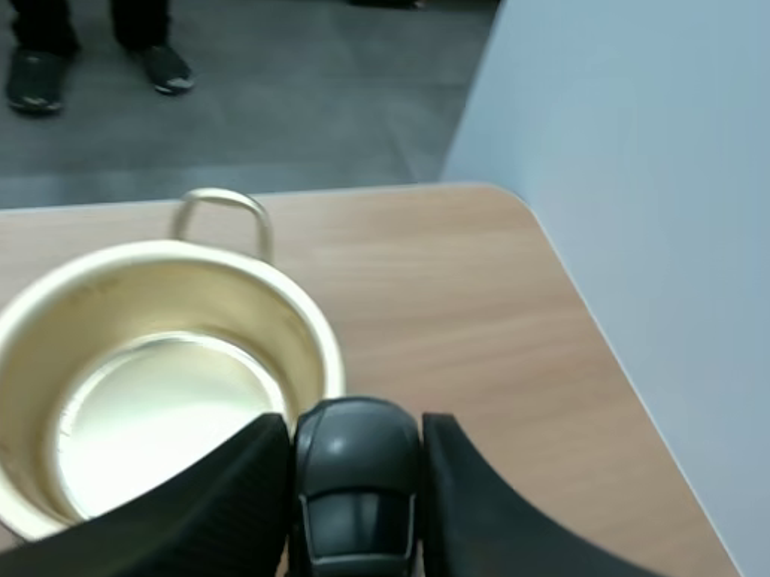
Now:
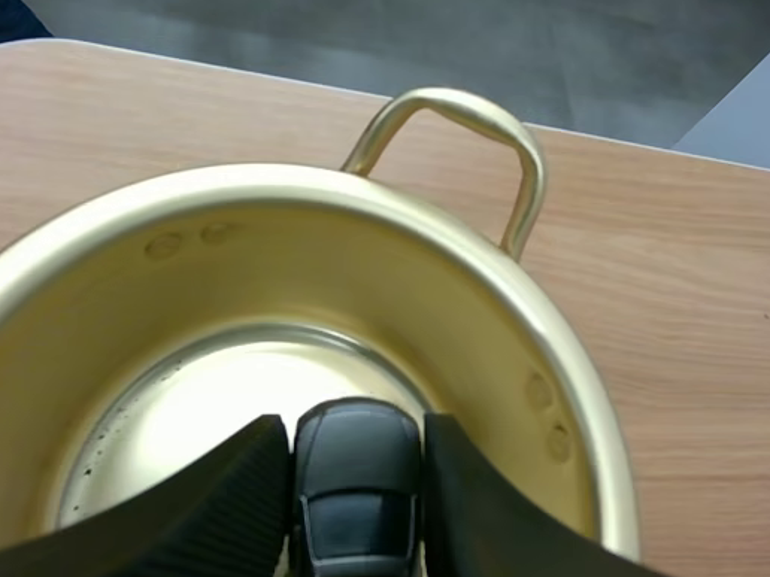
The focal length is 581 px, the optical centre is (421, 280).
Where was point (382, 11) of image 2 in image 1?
[227, 125]
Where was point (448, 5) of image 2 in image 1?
[284, 108]
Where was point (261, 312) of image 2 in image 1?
[149, 332]
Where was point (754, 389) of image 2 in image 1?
[471, 312]
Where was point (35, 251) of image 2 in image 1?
[25, 304]
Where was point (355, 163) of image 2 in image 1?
[176, 235]
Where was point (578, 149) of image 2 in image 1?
[336, 201]
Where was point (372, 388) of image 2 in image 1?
[224, 359]
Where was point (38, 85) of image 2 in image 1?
out of view
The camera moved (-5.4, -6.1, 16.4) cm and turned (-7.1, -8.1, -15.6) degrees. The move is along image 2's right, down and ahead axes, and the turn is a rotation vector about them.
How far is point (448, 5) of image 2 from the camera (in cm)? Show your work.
In image 1: (284, 108)
Lens distortion: small
Corrected for the turn = (284, 108) rotated by (7.1, 8.1, 15.6) degrees = (425, 10)
Disparity in x = 425 − 448 = -23 px
Pixels from centre = 425 − 421 = 4 px
Depth = (focal length × move right − pixels from centre × move ahead) ÷ disparity = (581 × (-5.4) − 4 × 16.4) ÷ (-23) = (-3137.4 − 65.6) ÷ (-23) = -3203 ÷ (-23) = 139.3 cm
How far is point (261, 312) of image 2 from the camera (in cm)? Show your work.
In image 1: (149, 332)
Lens distortion: small
Corrected for the turn = (149, 332) rotated by (7.1, 8.1, 15.6) degrees = (248, 199)
Disparity in y = 199 − 312 = -113 px
Pixels from centre = 199 − 280 = -81 px
Depth = (focal length × move down − pixels from centre × move ahead) ÷ disparity = (581 × (-6.1) − (-81) × 16.4) ÷ (-113) = (-3544.1 − (-1328.4)) ÷ (-113) = -2215.7 ÷ (-113) = 19.6 cm
